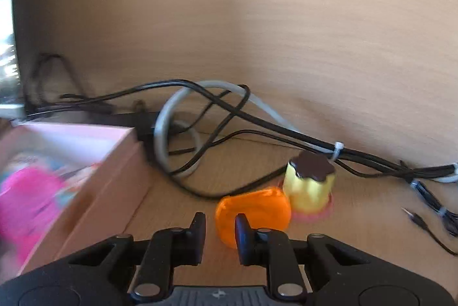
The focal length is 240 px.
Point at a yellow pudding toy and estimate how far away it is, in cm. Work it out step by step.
Pixel: (307, 187)
Edge pixels: (301, 215), (315, 153)
Span in the image = sqrt((315 - 301)^2 + (215 - 153)^2) = 64 px
Physical span ≈ 5.5 cm
Distance from the camera = focal length * physical span / span in the image = 240 * 5.5 / 64 = 20.6 cm
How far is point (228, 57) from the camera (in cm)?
23.6
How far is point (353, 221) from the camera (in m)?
0.190
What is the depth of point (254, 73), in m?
0.237
